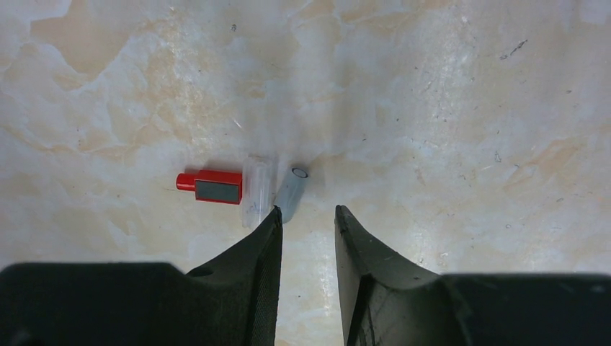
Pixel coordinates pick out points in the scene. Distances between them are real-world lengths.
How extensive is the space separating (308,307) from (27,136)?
0.192 metres

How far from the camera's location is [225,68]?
140 millimetres

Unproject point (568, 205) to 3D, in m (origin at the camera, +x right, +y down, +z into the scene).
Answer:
(0.141, 0.018, 0.168)

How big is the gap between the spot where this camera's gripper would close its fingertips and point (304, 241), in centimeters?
4.3

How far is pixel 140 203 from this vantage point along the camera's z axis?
0.584 feet

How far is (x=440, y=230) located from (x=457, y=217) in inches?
0.48

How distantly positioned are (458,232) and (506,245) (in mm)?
32

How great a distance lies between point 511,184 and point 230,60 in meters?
0.155

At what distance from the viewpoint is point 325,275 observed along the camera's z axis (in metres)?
0.200

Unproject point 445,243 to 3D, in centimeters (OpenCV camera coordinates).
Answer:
(8.0, 4.2, 18.4)

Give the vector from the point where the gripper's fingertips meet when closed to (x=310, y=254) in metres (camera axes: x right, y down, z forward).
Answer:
(0.000, 0.030, 0.042)

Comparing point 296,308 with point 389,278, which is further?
point 296,308

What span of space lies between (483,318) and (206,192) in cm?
14.5

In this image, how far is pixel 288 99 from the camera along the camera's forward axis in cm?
14.6

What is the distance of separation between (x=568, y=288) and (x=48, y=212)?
238mm

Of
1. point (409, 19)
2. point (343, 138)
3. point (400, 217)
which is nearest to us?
point (409, 19)

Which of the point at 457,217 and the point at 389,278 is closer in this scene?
the point at 389,278

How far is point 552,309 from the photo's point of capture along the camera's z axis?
3.1cm

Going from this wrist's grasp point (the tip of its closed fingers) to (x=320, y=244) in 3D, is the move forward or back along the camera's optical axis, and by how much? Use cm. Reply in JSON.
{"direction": "forward", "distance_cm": 3.8}

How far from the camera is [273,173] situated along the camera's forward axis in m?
0.164

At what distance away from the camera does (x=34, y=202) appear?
18.0 cm

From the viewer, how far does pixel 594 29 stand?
5.02 inches

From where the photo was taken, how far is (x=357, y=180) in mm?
166

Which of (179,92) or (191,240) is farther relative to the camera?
(191,240)

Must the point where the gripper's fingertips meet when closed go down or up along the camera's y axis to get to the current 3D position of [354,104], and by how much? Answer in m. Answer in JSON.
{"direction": "up", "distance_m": 0.052}

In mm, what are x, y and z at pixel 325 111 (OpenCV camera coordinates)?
(7, -29, 148)

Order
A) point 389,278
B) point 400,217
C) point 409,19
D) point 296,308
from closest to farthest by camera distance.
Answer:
point 389,278
point 409,19
point 400,217
point 296,308
